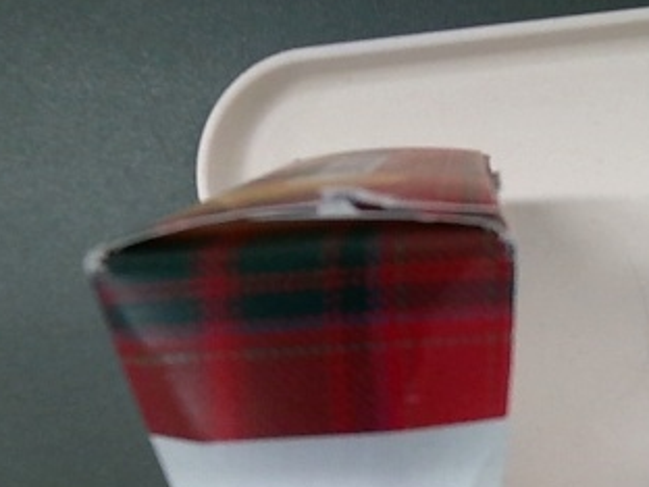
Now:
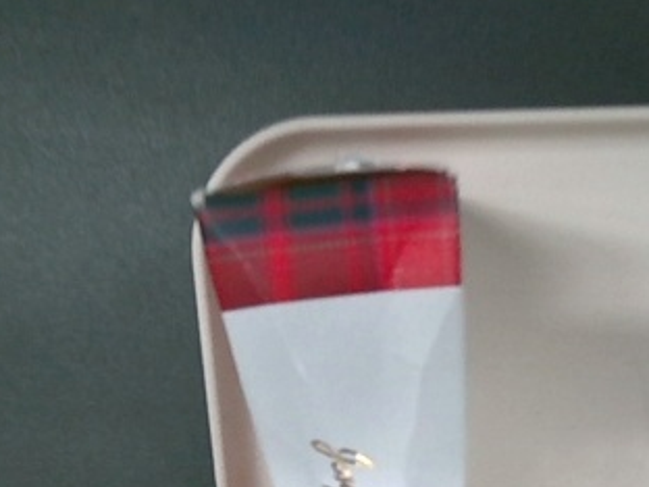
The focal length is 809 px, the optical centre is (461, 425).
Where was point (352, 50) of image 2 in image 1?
out of view
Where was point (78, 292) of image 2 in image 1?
[94, 240]
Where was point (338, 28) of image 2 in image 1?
out of view
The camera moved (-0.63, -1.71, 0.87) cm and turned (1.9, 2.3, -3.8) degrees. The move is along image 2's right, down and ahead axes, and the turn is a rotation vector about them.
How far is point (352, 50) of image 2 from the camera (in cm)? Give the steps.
In image 1: out of view, so can't triangulate
Depth by eye: about 21.8 cm
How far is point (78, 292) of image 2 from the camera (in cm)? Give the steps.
In image 1: (94, 240)
Lens distortion: small
Corrected for the turn = (94, 240) rotated by (-1.9, -2.3, 3.8) degrees = (70, 240)
Parallax in y = 240 - 292 = -52 px
Pixels from centre = 240 - 425 = -185 px
Depth = (focal length * move down - pixels from centre * move ahead) / parallax = (809 * (-1.71) - (-185) * 0.87) / (-52) = (-1383.39 - (-160.95)) / (-52) = -1222.44 / (-52) = 23.5 cm
